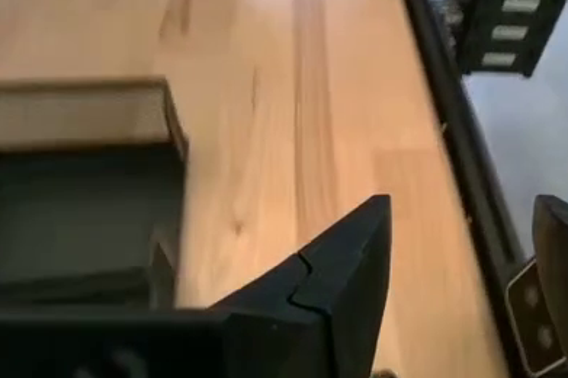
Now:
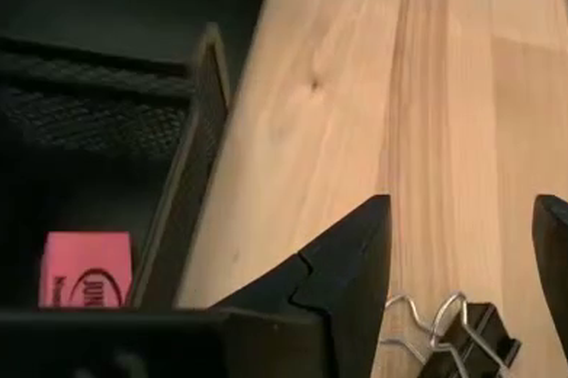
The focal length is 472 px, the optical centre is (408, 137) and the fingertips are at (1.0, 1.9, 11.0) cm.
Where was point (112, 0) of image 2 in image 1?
[61, 202]
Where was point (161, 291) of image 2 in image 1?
out of view
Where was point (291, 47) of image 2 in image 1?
[214, 202]
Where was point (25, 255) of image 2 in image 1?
out of view
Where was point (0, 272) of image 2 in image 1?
out of view
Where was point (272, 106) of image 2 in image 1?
[208, 258]
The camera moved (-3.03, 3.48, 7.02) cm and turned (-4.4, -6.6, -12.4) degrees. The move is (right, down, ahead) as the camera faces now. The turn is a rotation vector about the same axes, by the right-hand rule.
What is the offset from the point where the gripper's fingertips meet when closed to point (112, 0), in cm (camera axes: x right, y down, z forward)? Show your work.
Match in image 1: (61, 202)
Lens distortion: small
Corrected for the turn = (61, 202) rotated by (4.4, 6.6, 12.4) degrees = (137, 98)
Disparity in y = 98 - 0 = 98 px
Pixels from centre = 98 - 137 = -39 px
Depth = (focal length * move down - pixels from centre * move ahead) / disparity = (472 * 3.48 - (-39) * 7.02) / 98 = (1642.56 - (-273.78)) / 98 = 1916.34 / 98 = 19.6 cm
Right of the camera ~ -12.5 cm
Down from the camera ~ -5.7 cm
Offset = (right, down, depth) - fingertips = (-12.5, -5.7, 19.6) - (1.0, 1.9, 11.0) = (-13.5, -7.6, 8.6) cm
Between the fingers? no
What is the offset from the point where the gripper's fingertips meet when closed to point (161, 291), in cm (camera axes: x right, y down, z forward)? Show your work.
Match in image 1: out of view, so can't triangulate
Depth ~ 12.2 cm
Right of the camera = (x - centre x) * depth / focal length = (161 - 408) * 12.2 / 472 = -6.4 cm
Down from the camera = (y - centre y) * depth / focal length = (291 - 137) * 12.2 / 472 = 4.0 cm
Offset = (right, down, depth) - fingertips = (-6.4, 4.0, 12.2) - (1.0, 1.9, 11.0) = (-7.4, 2.1, 1.2) cm
Between the fingers? no
